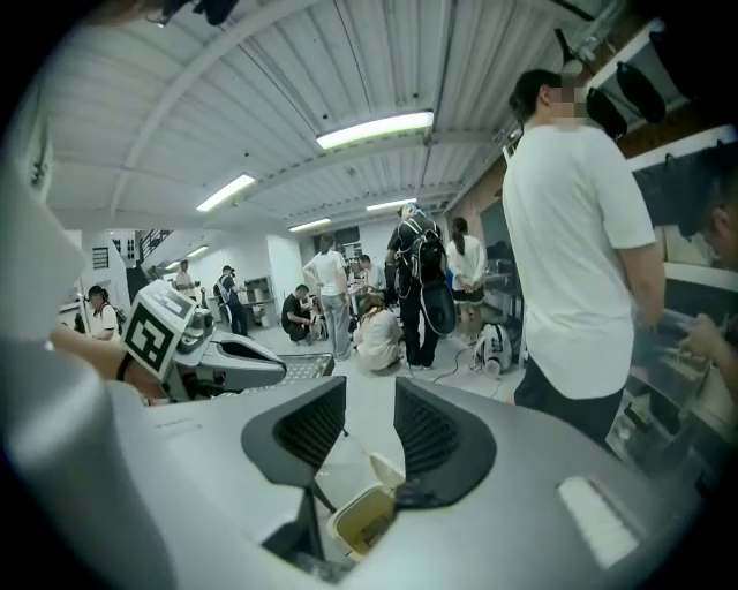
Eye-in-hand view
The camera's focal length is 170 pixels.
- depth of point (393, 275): 3.29 m
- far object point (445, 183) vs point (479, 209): point (445, 183)
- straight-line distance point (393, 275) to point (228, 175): 3.36 m
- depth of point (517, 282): 1.84 m
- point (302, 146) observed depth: 1.92 m
